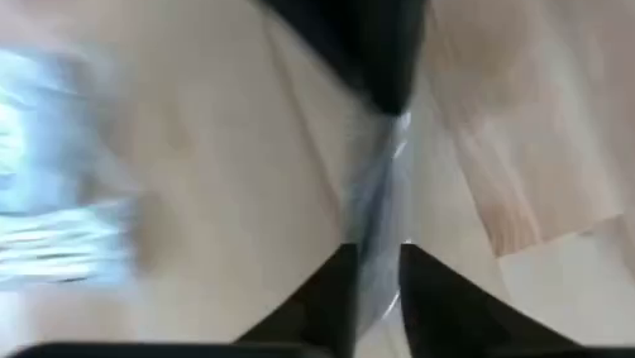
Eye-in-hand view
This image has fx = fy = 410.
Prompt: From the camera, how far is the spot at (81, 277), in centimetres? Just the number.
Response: 16.3

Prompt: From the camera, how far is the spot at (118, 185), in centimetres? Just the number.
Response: 15.7

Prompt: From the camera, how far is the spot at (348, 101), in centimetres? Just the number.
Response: 14.7

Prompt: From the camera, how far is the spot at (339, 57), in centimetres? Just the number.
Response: 11.5

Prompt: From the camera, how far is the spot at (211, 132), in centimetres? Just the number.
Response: 15.6

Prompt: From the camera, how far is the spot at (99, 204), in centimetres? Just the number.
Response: 15.3

